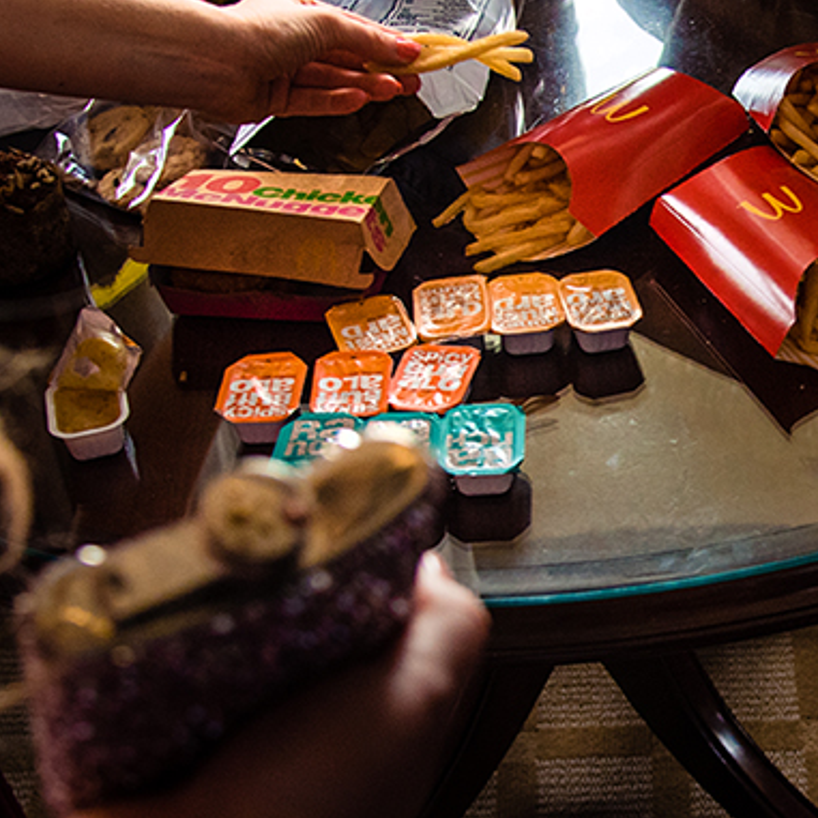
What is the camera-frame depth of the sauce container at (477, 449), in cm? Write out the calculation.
Opposite edges: (482, 404), (482, 496)
Actual size parallel to the image plane ~ 7.4 cm
Size in pixels = 496 - 404 = 92 px
Focal length ~ 1290 px
Depth = focal length * actual size / size in pixels = 1290 * 7.4 / 92 = 103.8 cm
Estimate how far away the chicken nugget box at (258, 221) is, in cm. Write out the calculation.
Opposite edges: (147, 205), (410, 239)
Actual size parallel to the image plane ~ 24.8 cm
Size in pixels = sqrt((410 - 147)**2 + (239 - 205)**2) = 265 px
Depth = focal length * actual size / size in pixels = 1290 * 24.8 / 265 = 120.7 cm
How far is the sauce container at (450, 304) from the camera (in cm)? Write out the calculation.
Opposite edges: (412, 309), (488, 309)
Actual size parallel to the image plane ~ 6.9 cm
Size in pixels = 488 - 412 = 76 px
Depth = focal length * actual size / size in pixels = 1290 * 6.9 / 76 = 117.1 cm
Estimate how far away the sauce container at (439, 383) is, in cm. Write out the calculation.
Opposite edges: (391, 378), (471, 378)
Actual size parallel to the image plane ~ 7.0 cm
Size in pixels = 471 - 391 = 80 px
Depth = focal length * actual size / size in pixels = 1290 * 7.0 / 80 = 112.9 cm
